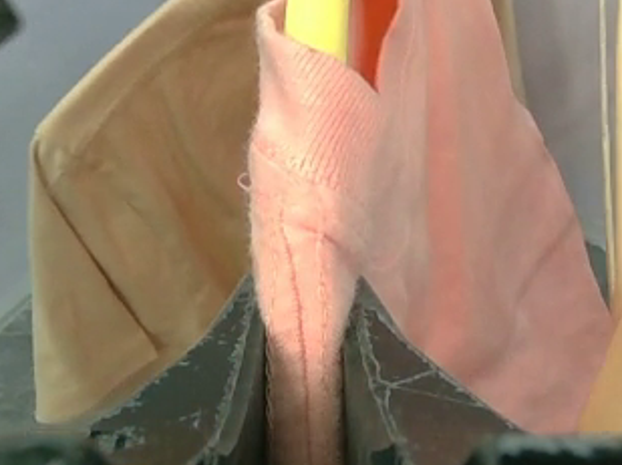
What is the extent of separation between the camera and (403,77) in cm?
19.0

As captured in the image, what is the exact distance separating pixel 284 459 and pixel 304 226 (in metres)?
0.03

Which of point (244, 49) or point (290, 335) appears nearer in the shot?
point (290, 335)

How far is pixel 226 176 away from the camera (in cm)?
48.8

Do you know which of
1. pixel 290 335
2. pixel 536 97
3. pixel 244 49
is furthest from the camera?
pixel 536 97

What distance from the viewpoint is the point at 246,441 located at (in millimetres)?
81

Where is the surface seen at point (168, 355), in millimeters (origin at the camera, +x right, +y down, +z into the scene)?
(-93, 80, 517)

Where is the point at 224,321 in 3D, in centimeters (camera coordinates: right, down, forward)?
(-1.3, 1.3, 11.8)

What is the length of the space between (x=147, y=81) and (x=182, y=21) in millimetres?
38

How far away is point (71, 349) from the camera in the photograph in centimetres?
49.9

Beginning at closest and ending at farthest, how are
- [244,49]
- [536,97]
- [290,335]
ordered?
[290,335], [244,49], [536,97]

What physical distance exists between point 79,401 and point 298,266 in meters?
0.43

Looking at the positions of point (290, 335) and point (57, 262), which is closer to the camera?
point (290, 335)

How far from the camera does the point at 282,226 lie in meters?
0.12

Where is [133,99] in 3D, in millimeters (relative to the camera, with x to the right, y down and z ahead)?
(-96, -72, 423)

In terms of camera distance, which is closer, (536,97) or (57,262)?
(57,262)

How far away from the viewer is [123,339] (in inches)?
19.75

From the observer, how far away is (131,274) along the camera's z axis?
1.576ft

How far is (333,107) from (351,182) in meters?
0.01

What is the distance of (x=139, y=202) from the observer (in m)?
0.46

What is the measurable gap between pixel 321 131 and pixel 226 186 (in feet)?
1.22

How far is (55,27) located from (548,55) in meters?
0.54

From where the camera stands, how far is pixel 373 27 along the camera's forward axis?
0.18 m
